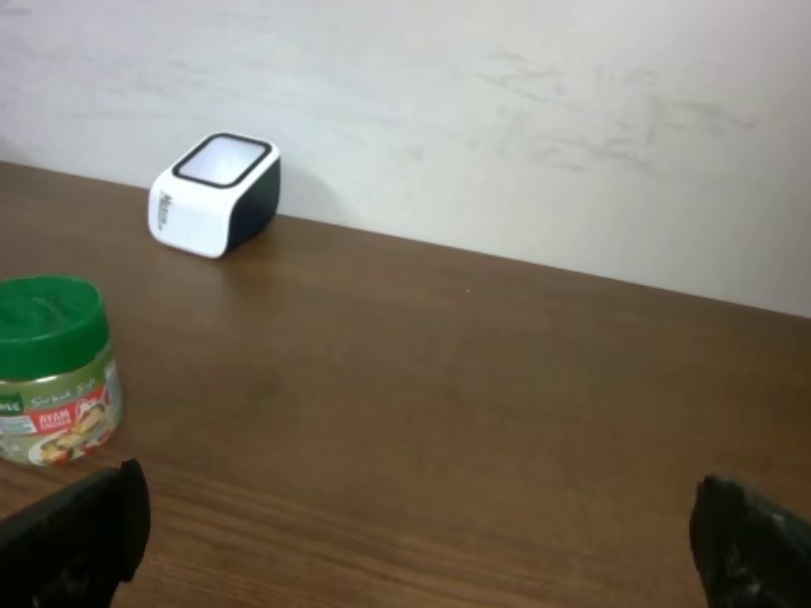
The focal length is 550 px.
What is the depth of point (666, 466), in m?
0.366
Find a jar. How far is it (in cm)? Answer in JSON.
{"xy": [29, 321], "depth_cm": 26.7}
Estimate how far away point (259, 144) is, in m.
0.568
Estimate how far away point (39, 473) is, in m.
0.289
